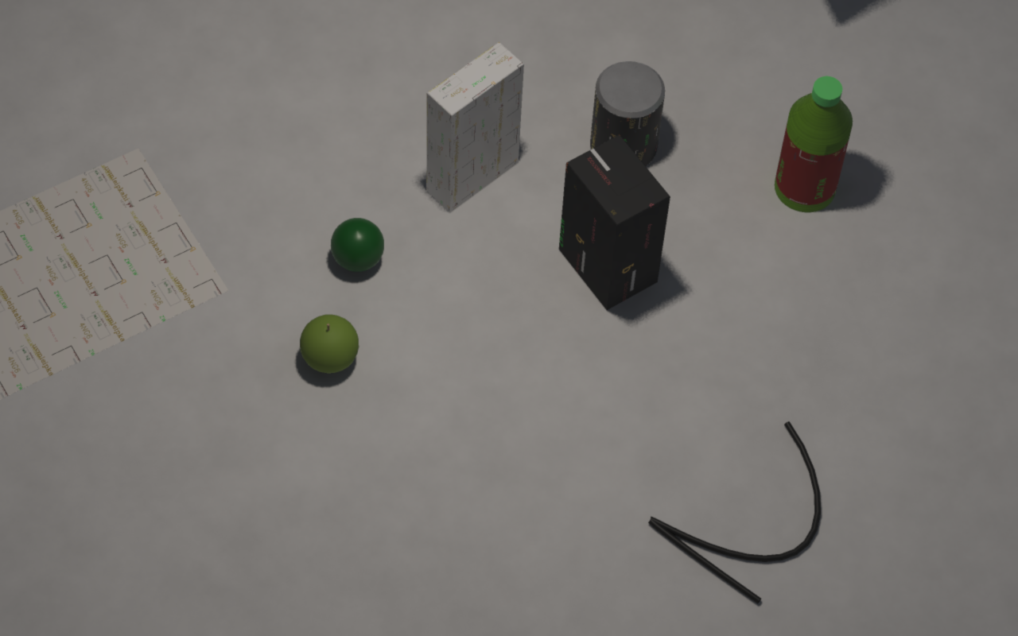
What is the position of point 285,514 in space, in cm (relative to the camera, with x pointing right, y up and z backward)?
(-22.4, -19.7, -254.7)

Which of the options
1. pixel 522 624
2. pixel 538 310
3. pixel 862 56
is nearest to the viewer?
pixel 522 624

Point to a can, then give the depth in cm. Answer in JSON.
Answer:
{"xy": [629, 107], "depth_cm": 268.3}

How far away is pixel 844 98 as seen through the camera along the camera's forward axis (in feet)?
9.297

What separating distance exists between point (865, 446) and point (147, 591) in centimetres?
74.1

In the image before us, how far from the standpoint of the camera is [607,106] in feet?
8.812

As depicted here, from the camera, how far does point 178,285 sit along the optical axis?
2.682 m

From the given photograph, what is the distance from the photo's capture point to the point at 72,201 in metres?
2.732

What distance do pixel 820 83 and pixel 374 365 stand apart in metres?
0.544

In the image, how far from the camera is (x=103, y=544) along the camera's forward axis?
8.281 ft

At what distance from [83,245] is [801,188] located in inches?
30.15

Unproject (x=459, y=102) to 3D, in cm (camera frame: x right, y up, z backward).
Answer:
(-5.1, 22.0, -259.5)

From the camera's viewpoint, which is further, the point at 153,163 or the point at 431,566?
the point at 153,163

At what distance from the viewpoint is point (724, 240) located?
2.732 m

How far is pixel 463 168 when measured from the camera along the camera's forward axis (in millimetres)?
2688

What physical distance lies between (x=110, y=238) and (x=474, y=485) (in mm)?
485

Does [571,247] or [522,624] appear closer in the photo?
[522,624]

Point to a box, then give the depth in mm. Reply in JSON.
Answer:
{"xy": [473, 126], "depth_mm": 2639}

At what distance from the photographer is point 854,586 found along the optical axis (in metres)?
2.525
